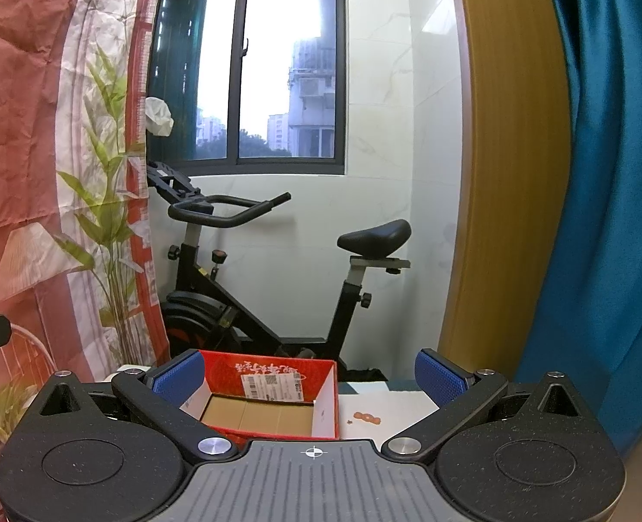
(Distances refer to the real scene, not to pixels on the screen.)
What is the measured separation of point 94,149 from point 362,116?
0.97 meters

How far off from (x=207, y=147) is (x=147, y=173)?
555 mm

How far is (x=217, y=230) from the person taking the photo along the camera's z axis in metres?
1.33

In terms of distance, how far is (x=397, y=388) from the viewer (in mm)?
738

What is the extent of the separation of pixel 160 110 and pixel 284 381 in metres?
1.28

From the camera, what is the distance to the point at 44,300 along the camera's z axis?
469 millimetres

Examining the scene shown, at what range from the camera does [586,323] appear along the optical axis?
1.175 ft

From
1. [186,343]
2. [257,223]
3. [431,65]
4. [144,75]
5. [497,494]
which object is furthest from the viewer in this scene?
[257,223]

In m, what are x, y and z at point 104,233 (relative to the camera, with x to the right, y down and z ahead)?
(-0.547, -0.075, 0.684)

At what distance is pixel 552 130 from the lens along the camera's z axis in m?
0.61

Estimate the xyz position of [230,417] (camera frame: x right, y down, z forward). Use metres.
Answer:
(-0.191, 0.332, 0.608)

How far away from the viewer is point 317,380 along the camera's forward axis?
647 mm

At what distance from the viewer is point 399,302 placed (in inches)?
54.54

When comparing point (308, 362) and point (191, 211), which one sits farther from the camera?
point (191, 211)

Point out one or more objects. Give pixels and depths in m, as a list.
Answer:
- red box (274, 395): 0.658 m

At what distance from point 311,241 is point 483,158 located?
814mm

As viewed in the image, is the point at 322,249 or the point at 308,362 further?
the point at 322,249

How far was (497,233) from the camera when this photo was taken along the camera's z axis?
685 mm
